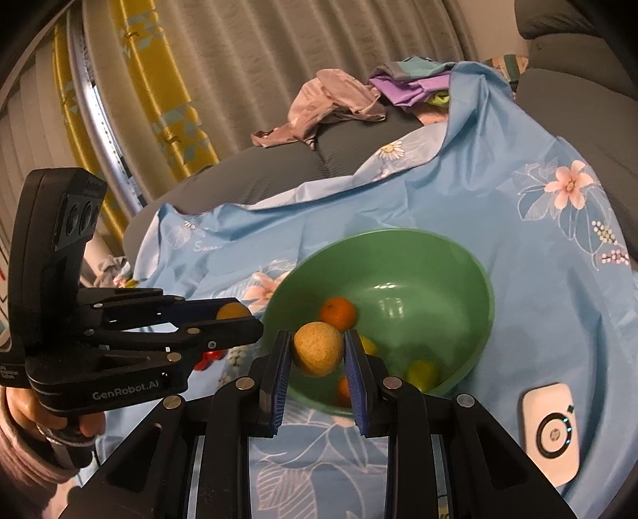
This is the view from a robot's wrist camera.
Q1. Which is farther out, the green bowl seen at (471, 272) or the rough yellow fruit seen at (318, 348)?
A1. My answer is the green bowl.

Q2. What's the depth to the point at (117, 250) (meters)?
A2. The camera is 1.070 m from the point at (117, 250).

Q3. Please give distance of the rough yellow fruit seen at (318, 348) from the green bowl seen at (471, 272). (in meters)
A3. My estimate is 0.165 m.

Q4. how far is it the point at (405, 328) to the point at (398, 74)
(in meters)
A4. roughly 0.537 m

Q5. From this vantage point, how far off is the point at (405, 328) (meters)?
A5. Somewhere near 0.246 m.

Q6. Camera distance of the point at (435, 261) (meters)?
A6. Maybe 0.239 m.

Q7. So how far away from us is the point at (457, 294) in this picture (meters)?
A7. It's 0.219 m away.

Q8. Which one is farther, camera-wise: the point at (469, 250) or the point at (398, 74)?
A8. Farther: the point at (398, 74)

